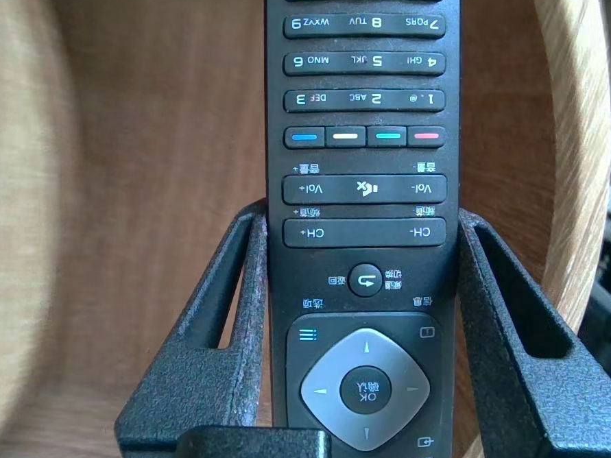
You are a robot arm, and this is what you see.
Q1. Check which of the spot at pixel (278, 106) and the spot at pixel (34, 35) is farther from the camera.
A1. the spot at pixel (34, 35)

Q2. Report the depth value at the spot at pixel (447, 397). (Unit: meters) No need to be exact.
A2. 0.11 meters

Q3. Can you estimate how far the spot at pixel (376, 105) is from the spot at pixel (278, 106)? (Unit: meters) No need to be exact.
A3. 0.02 meters

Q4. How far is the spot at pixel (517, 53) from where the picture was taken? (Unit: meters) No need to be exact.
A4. 0.16 meters

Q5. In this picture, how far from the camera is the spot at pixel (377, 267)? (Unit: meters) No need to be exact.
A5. 0.11 meters

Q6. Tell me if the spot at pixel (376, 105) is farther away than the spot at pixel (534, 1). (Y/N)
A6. N

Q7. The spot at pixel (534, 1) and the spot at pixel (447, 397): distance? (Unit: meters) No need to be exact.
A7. 0.13 meters

